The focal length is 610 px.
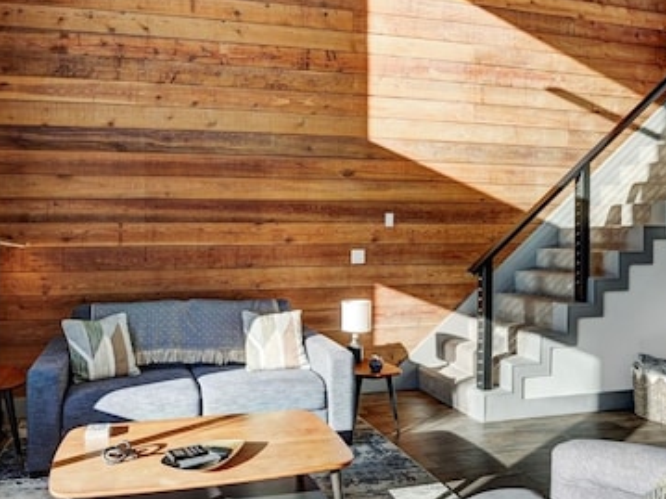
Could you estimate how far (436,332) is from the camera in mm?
5258

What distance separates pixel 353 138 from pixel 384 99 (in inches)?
16.1

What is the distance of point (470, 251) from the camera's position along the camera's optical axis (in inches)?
211

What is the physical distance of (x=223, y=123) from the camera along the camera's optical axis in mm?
4609

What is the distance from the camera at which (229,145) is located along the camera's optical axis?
4625 millimetres

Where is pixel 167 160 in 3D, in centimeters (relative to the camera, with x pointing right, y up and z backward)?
(-123, 66, -448)

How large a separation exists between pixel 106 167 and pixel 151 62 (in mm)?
836

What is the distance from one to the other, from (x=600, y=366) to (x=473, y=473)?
6.02 ft

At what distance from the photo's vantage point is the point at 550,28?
562 centimetres

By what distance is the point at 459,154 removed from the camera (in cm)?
528

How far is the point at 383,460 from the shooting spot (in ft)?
11.6

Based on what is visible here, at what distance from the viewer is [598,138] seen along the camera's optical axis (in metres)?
5.81

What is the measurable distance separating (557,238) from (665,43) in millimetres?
2075

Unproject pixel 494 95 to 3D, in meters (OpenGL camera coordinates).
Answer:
(1.34, 1.29, -5.38)

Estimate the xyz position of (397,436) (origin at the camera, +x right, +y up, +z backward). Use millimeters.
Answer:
(411, -1216, -3984)

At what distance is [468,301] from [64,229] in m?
3.32

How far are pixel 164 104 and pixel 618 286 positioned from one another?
12.0 ft

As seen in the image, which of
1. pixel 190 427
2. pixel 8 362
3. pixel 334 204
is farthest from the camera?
pixel 334 204

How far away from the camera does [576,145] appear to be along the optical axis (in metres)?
5.72

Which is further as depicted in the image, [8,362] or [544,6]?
[544,6]

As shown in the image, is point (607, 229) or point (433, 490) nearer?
point (433, 490)

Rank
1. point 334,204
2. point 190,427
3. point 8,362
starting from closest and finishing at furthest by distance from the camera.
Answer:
point 190,427 < point 8,362 < point 334,204
